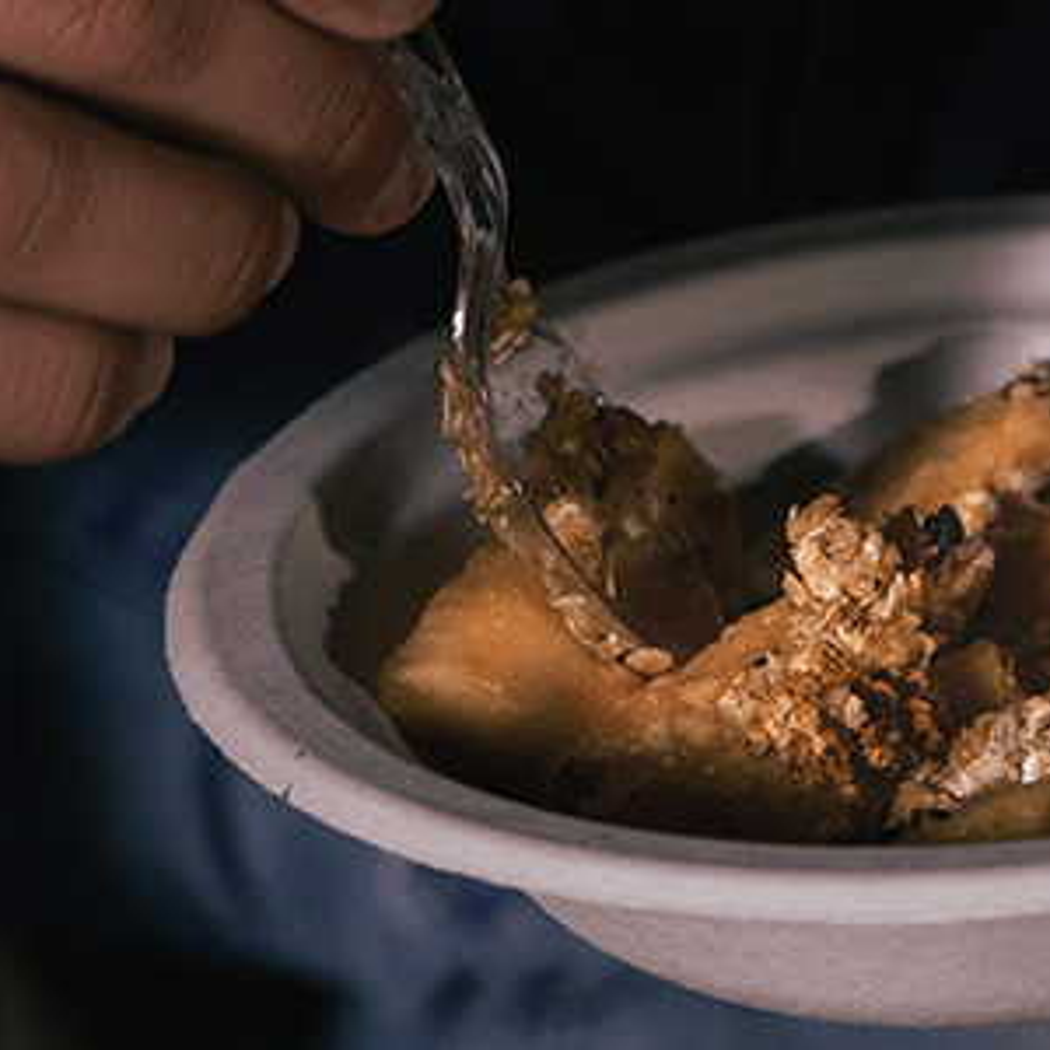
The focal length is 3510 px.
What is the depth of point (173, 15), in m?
0.28
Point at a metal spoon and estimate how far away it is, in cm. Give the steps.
Position in the image: (495, 344)
Edge pixels: (421, 26), (600, 659)
Apparent size = √((600 - 421)² + (659 - 26)²) = 658 px
True size ≈ 6.3 cm
Distance = focal length · true size / apparent size = 3510 · 6.3 / 658 = 33.6 cm
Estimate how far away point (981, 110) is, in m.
0.50
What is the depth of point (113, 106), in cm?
29.9
